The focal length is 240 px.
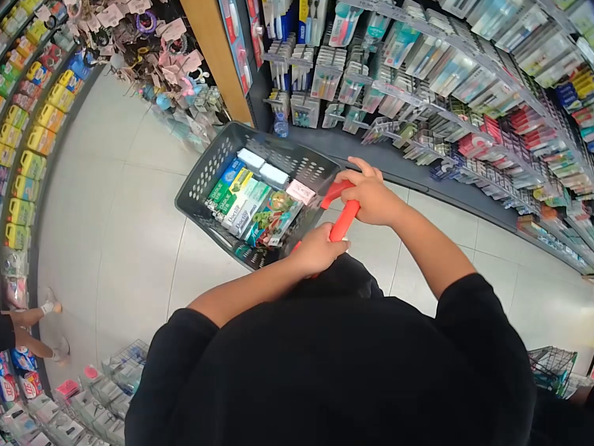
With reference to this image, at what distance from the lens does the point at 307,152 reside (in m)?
0.722

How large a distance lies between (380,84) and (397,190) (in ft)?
2.525

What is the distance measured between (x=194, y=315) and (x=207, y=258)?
0.987 metres

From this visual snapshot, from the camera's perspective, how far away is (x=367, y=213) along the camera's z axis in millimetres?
404

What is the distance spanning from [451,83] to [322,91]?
0.469 metres

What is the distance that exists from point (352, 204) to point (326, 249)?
9.9 centimetres

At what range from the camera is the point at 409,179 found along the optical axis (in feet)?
3.760

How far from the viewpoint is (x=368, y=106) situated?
0.840m

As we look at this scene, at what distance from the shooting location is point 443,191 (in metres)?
1.162

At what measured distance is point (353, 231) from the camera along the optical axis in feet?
3.989

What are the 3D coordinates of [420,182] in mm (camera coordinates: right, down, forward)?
(645, -214, 1132)

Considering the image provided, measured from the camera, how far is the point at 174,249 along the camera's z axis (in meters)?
1.198

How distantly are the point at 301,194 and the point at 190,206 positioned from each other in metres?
0.436

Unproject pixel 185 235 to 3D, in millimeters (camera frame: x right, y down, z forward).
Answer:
(-598, 66, 1195)

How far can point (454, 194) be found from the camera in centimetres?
116.3

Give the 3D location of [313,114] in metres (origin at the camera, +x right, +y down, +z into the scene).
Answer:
(0.074, -0.479, 0.990)

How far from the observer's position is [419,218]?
36.4cm
